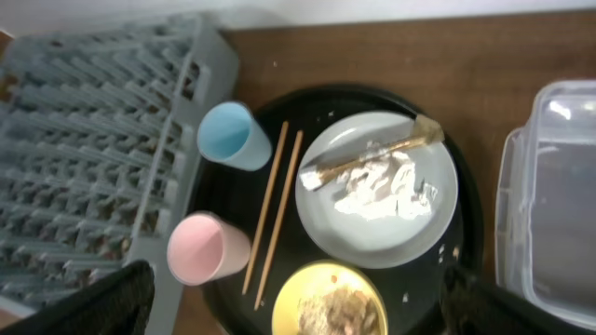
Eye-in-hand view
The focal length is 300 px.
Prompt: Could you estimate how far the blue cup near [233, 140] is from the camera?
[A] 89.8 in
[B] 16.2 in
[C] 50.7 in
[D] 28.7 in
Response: [B] 16.2 in

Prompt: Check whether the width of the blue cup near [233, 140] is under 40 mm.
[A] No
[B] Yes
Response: [A] No

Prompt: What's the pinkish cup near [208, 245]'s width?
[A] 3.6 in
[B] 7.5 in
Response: [A] 3.6 in

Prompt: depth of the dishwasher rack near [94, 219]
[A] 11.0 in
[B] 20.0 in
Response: [B] 20.0 in

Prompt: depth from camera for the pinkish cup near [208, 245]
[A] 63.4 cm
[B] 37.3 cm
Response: [B] 37.3 cm

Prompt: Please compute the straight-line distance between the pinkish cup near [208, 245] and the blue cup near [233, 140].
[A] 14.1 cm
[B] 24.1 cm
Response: [A] 14.1 cm

